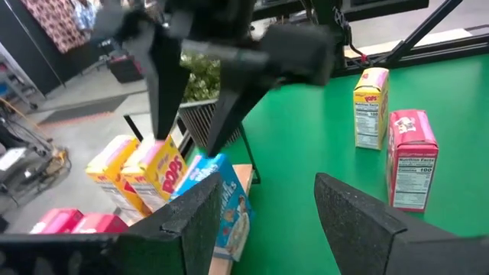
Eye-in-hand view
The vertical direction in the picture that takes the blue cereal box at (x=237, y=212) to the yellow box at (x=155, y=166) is up.
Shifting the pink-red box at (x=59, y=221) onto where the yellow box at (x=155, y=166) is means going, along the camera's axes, 85 mm to the right, 54 mm up and 55 mm forward.
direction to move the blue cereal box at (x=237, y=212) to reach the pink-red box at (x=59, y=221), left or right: left
